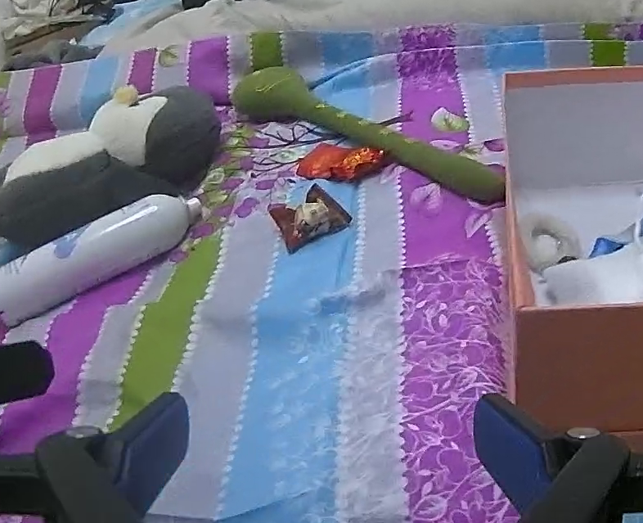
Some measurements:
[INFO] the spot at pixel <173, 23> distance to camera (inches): 37.1
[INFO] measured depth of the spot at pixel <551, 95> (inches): 19.1
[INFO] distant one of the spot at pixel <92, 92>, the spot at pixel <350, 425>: spot at pixel <92, 92>
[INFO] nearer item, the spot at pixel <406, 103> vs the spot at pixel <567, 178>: spot at pixel <567, 178>
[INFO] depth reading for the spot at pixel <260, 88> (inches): 30.9
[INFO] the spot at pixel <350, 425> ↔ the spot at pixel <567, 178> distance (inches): 12.5
